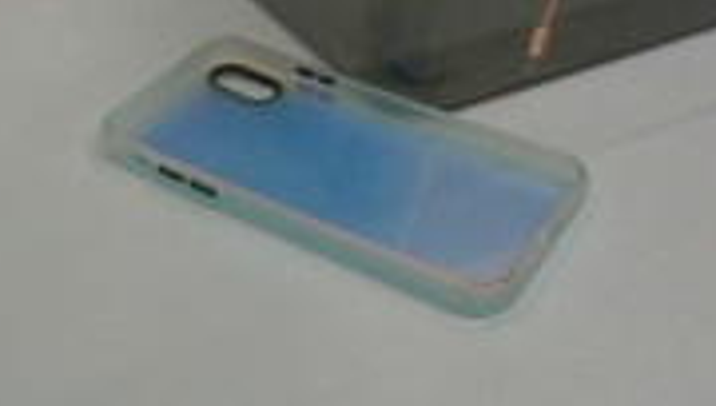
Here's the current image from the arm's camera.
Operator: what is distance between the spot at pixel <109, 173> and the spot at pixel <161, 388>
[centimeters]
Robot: ~9.2 centimeters
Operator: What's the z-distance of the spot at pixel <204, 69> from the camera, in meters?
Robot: The depth is 0.321 meters.
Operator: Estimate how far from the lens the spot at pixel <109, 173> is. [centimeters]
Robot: Close to 27.6 centimeters.
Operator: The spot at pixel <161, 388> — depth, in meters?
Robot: Roughly 0.210 meters.
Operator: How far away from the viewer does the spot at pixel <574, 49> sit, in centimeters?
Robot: The depth is 32.5 centimeters.
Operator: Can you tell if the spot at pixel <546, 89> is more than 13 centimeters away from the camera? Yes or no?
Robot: yes
